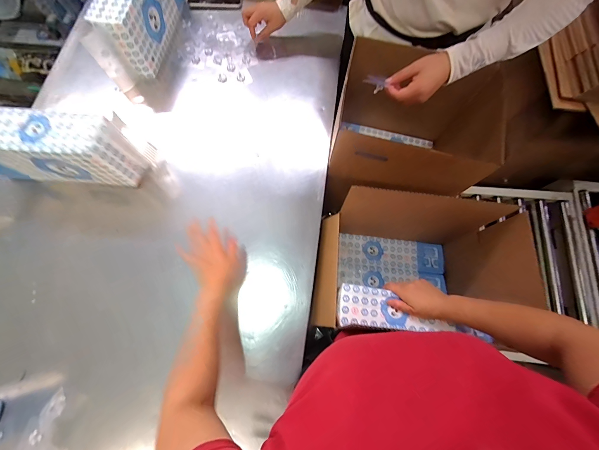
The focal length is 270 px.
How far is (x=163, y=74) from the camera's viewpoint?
792 mm

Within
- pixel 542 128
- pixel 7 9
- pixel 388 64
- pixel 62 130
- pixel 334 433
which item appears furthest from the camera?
pixel 7 9

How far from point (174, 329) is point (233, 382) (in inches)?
7.15

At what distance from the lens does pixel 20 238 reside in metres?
0.706

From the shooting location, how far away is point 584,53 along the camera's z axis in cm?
77.8

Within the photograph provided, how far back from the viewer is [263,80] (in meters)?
0.757

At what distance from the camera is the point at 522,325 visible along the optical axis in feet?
1.275

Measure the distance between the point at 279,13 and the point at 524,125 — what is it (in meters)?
0.995

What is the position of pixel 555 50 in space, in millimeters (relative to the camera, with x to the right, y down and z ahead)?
(809, -550, 855)

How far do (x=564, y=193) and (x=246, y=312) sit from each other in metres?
1.258

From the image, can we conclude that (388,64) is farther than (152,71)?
No

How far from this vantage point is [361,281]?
74.6 centimetres

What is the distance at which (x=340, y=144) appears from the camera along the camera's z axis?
0.589 m

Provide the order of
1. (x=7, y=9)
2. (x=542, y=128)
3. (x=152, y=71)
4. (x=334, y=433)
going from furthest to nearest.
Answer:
(x=7, y=9) → (x=542, y=128) → (x=152, y=71) → (x=334, y=433)

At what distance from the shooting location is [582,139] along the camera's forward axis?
0.980 m

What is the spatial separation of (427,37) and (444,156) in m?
0.266

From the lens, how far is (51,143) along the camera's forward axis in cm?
51.0

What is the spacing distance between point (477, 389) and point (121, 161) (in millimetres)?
705

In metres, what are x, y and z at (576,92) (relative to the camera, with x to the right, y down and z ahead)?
(0.799, -0.381, 0.780)

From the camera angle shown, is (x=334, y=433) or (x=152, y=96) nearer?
(x=334, y=433)

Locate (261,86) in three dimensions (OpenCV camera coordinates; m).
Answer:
(-0.105, -0.386, 0.758)

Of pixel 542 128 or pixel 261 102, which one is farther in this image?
pixel 542 128

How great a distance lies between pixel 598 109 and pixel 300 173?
0.907 meters
